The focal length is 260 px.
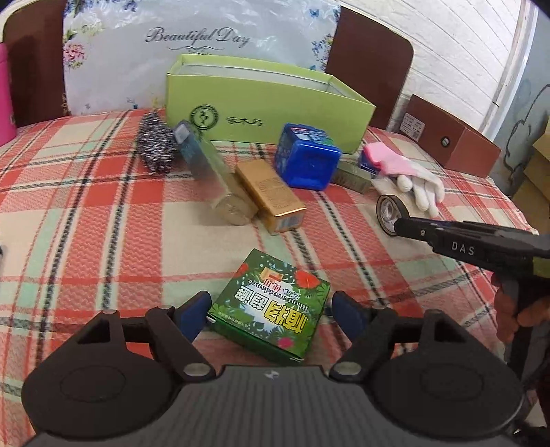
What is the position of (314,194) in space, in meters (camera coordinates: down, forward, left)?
(-0.042, 0.273, -0.047)

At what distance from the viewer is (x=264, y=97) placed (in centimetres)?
27.7

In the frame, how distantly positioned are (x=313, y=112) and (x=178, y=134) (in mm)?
172

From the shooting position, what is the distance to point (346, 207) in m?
0.272

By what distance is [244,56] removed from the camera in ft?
1.182

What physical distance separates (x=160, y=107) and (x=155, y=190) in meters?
0.258

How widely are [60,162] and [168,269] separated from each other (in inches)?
8.66

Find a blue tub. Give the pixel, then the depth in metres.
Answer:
(308, 161), 0.251 metres

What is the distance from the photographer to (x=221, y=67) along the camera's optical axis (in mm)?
360

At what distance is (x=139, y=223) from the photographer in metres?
0.195

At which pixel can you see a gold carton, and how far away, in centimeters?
[272,195], 21.6 centimeters

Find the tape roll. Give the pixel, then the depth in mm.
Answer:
(388, 210), 250 mm

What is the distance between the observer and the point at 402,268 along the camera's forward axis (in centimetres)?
22.3

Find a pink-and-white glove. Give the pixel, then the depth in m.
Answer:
(409,173), 0.294 m

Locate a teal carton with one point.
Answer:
(207, 165)

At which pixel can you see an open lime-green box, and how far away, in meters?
(268, 106), 0.287 meters

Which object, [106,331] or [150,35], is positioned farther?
[150,35]

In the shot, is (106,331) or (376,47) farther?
(376,47)

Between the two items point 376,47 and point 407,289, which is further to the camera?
point 376,47

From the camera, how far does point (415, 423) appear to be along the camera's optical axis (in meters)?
0.036

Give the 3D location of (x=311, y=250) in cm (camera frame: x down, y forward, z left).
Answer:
(1.5, 21.3, -3.4)

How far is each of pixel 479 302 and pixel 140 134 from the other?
41.4 cm

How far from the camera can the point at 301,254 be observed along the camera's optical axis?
8.14 inches
